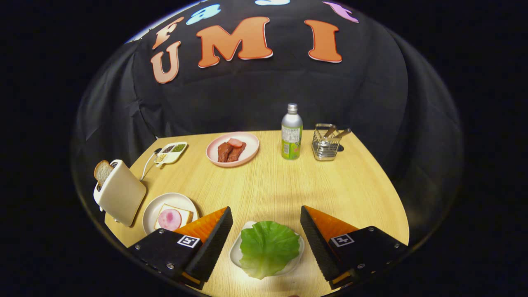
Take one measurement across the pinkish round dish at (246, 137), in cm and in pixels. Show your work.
Physical size ≈ 21.1 cm
Opposite edges: (207, 157), (258, 140)
Size in the image = sqrt((258 - 207)^2 + (157 - 140)^2) = 54 px
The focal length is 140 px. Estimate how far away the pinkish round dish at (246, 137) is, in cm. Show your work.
Depth = focal length * physical size / size in the image = 140 * 21.1 / 54 = 54.7 cm
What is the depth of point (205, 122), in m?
0.78
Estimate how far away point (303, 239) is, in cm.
22.0
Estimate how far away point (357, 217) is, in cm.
23.7
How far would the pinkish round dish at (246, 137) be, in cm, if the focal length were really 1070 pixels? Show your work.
Depth = focal length * physical size / size in the image = 1070 * 21.1 / 54 = 418.1 cm
